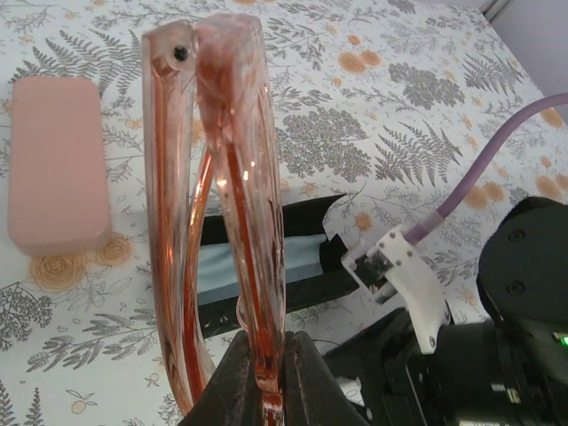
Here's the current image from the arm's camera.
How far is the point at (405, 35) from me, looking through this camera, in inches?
Estimated at 24 in.
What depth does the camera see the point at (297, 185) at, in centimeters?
Depth: 41 cm.
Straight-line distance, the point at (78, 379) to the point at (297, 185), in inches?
Somewhere around 10 in.
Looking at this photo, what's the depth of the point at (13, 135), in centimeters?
Maybe 29 cm.
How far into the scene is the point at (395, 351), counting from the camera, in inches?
9 in, roughly.
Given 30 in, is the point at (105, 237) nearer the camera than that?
Yes.
